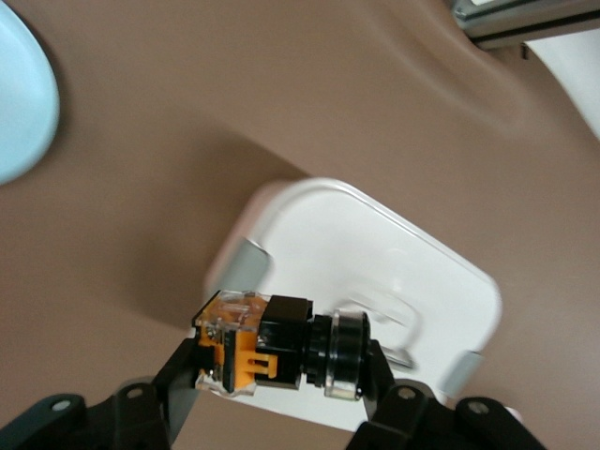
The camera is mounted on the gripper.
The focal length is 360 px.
Quick one: depth of the blue plate @ column 18, row 93, in millimeters?
Answer: Roughly 341 mm.
Depth-wise, the white box @ column 374, row 244 or the orange switch @ column 272, row 344: which comes first?
Answer: That would be the orange switch.
What is the depth value of the surface at column 198, row 155, in millimeters?
Answer: The depth is 417 mm.
Which one is farther, camera-wise: the surface at column 260, row 191 or the surface at column 229, row 381?
Answer: The surface at column 260, row 191.
In this photo, does the surface at column 410, row 18 lie less than 300 mm from the point the shot was taken from? (Y/N)
Answer: N
Which is closer to where the photo was taken from, the surface at column 151, row 307 or the surface at column 530, row 392?
Answer: The surface at column 151, row 307 is closest.
Work out how far the surface at column 98, row 190 is from the camera's viewpoint. Use millimeters.
Answer: 395 mm or so.
